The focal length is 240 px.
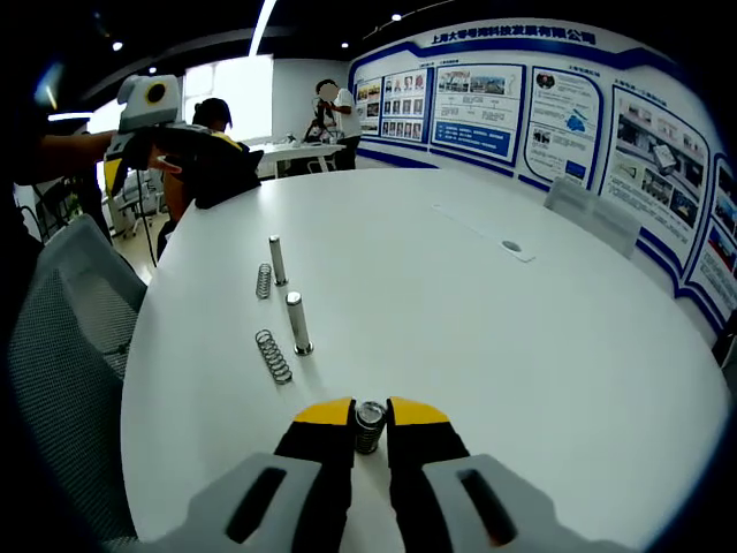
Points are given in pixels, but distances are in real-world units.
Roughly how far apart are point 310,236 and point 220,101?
0.781 metres

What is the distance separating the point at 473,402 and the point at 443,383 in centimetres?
3.0

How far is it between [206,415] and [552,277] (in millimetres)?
480

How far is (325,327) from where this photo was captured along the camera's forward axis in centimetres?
22.1

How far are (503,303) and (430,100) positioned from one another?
3.102 meters

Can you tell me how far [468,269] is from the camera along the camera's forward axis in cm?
32.2

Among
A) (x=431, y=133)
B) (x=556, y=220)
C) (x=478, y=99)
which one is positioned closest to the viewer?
(x=556, y=220)

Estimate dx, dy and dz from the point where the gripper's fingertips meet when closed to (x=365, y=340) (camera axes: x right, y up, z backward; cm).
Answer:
(-1.0, 1.2, -8.7)

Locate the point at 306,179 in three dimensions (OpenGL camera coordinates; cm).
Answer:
(-21.8, 34.9, -72.9)

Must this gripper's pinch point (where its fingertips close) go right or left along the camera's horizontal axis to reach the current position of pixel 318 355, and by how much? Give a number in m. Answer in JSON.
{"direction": "left", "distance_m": 0.050}

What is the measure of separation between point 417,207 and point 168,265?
508 mm

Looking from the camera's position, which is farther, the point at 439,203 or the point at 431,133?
the point at 431,133

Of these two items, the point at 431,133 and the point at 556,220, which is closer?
the point at 556,220

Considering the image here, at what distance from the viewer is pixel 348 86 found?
144.01 inches

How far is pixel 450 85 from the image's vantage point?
1.939 metres

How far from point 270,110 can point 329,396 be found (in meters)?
4.884

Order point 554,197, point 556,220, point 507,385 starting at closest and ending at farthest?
point 507,385 < point 556,220 < point 554,197

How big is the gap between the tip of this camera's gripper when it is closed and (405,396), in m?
0.051

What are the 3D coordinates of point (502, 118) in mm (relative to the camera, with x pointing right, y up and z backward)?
(1221, 1569, -1643)

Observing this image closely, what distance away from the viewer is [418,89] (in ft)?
7.702

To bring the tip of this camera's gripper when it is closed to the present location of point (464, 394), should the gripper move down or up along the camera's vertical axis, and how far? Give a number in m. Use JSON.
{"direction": "down", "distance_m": 0.025}

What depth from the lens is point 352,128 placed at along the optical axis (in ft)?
7.138

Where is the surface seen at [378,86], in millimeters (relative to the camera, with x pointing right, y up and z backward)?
(88, 3204, -2975)

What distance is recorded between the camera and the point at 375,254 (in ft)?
1.104

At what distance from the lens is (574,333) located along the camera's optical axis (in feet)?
0.725

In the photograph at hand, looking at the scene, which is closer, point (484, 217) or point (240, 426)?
point (240, 426)

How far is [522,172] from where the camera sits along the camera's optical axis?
172.7cm
